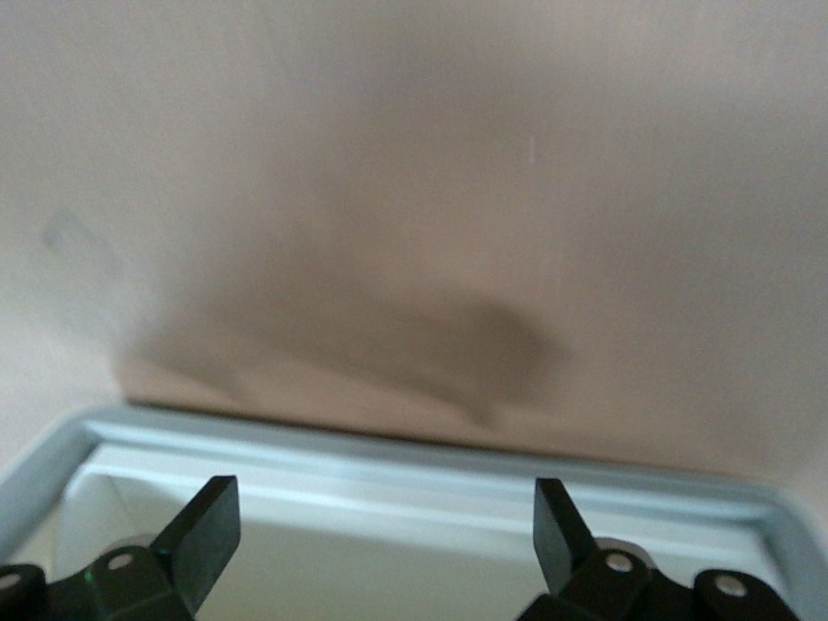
Which direction and how far sideways to align the fingertips with the white drawer at (427, 459)?
Answer:
right by 1.4 cm
on the wrist cam picture how far up or down is the white drawer at (427, 459) from where the fingers aim
Answer:
up by 0.6 cm
how much further forward from the gripper tips to the white drawer at (427, 459)
Answer:
2.6 cm
